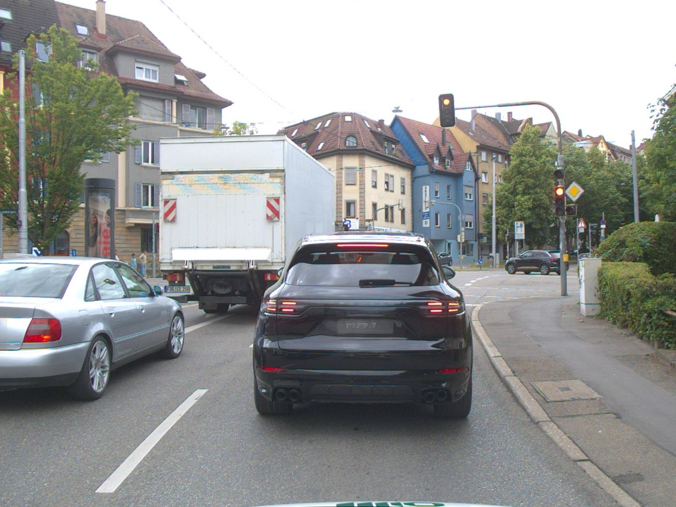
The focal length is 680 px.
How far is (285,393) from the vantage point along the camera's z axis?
564 centimetres

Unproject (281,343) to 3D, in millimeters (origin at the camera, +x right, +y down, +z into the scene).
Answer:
(-466, 711, 5651)

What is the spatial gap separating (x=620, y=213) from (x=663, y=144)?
207 feet

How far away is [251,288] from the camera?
1363 cm

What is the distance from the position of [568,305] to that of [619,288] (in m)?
4.57

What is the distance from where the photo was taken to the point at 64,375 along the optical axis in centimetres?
633

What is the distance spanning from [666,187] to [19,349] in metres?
15.9

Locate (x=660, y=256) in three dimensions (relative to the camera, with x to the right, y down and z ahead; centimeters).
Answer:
(745, 6, 1557)

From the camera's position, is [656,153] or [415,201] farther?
[415,201]

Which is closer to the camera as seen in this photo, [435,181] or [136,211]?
[136,211]

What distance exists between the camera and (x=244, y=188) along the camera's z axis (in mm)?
13256

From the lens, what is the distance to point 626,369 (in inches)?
305

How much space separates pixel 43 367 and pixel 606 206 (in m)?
68.9

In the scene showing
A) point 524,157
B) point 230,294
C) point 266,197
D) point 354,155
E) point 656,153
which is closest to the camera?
point 266,197

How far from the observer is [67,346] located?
6.35 metres

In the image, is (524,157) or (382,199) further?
(382,199)

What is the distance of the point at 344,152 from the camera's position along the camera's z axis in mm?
68755

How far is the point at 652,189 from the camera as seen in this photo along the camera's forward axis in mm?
16865

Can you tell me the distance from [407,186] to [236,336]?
2654 inches

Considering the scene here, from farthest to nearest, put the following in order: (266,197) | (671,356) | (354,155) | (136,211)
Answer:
1. (354,155)
2. (136,211)
3. (266,197)
4. (671,356)

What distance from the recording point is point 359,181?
6918 cm

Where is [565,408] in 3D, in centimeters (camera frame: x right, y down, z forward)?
(213, 138, 635)

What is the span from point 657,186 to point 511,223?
157 ft
